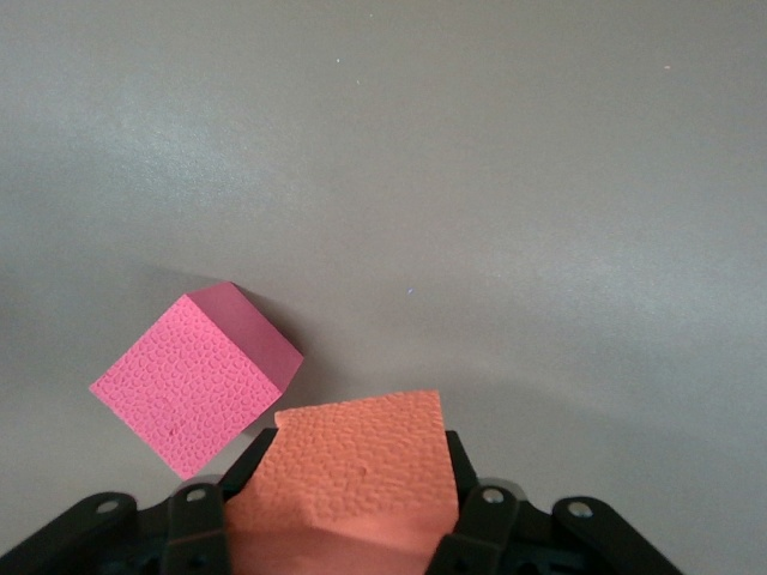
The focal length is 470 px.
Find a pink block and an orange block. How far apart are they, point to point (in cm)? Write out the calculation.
Pink block: at (193, 383), depth ≈ 19.8 cm
Orange block: at (361, 468), depth ≈ 11.7 cm
Gap in the image plane ≈ 7.7 cm
Depth gap = 19.8 − 11.7 = 8.1 cm
Total distance = √(gap in the image plane² + depth gap²) = √(7.7² + 8.1²) = 11.2 cm
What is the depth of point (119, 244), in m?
0.252
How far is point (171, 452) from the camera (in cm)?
20.2
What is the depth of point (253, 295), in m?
0.256
